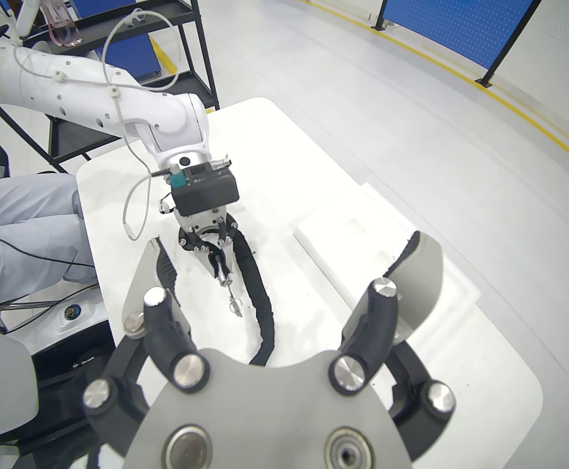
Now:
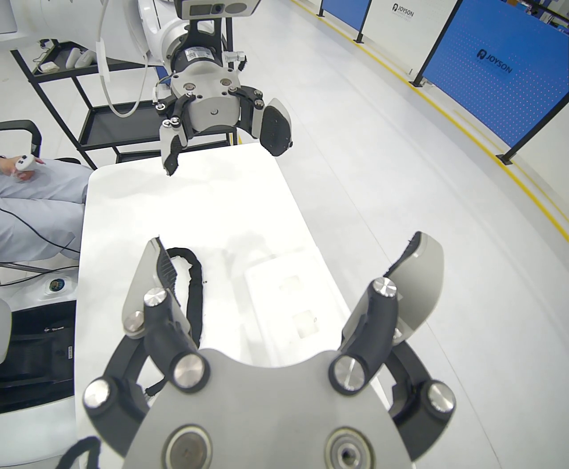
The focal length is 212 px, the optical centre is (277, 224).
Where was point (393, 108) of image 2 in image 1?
[363, 55]
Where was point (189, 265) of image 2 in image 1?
[226, 241]
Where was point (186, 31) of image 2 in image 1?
out of view
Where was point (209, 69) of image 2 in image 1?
out of view
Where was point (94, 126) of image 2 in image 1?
[61, 135]
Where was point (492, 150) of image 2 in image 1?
[470, 76]
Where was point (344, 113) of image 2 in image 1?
[317, 70]
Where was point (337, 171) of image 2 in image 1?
[328, 128]
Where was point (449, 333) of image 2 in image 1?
[482, 258]
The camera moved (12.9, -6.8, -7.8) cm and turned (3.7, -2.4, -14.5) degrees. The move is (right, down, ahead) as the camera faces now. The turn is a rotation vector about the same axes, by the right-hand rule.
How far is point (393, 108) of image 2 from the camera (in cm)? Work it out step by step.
In image 1: (363, 55)
Lens distortion: too large to triangulate
Depth by eye ≈ 225.9 cm
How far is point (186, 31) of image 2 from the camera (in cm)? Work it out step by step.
In image 1: out of view, so can't triangulate
Depth by eye ≈ 23.1 cm
